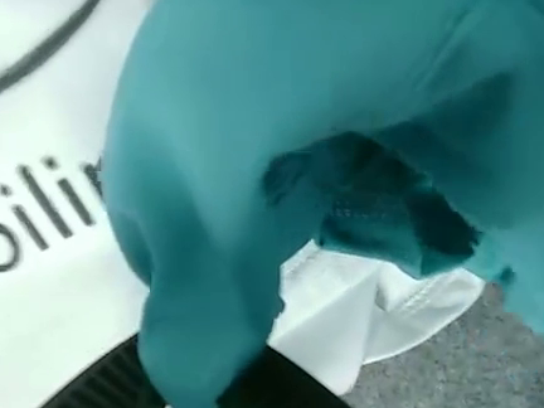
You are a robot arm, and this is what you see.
Do you think the point at [369, 345] or the point at [247, 402] is closer to the camera? Answer: the point at [247, 402]
Do you think the point at [158, 397] or the point at [117, 306] is closer to the camera? Answer: the point at [158, 397]
What's the depth of the point at [6, 28] in this frame? A rough figure will do. Answer: 123 mm
So is the point at [27, 171] further from the camera than 60 mm, would you say? Write 1 for yes and 0 for no. Answer: 1
Estimate the real-world distance between the point at [117, 306] and the point at [37, 121]. A rough figure will do. Answer: 46 mm
What's the depth to the point at [37, 121]? A rough figure will do. Answer: 121 mm
